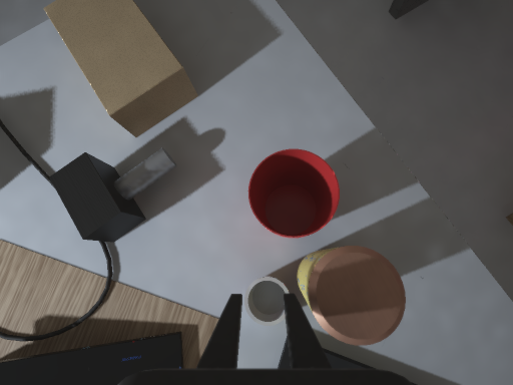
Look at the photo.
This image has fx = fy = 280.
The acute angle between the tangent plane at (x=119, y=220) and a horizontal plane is 89 deg.
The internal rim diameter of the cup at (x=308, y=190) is 2.7 inches.
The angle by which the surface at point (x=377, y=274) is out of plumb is 90 deg.
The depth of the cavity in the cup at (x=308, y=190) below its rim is 3.2 inches.
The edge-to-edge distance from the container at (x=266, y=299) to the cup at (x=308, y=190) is 1.6 inches.
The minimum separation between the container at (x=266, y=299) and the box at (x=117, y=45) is 8.5 inches.
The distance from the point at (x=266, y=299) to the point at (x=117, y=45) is 12.3 inches.
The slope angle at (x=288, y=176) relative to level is 83 deg.
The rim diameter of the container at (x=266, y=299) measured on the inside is 1.4 inches.
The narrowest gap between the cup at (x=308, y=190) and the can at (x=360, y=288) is 0.6 inches.
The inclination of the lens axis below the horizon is 76 deg.
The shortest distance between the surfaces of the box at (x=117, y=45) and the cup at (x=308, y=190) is 5.7 inches.
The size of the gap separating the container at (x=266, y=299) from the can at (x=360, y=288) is 0.4 inches.
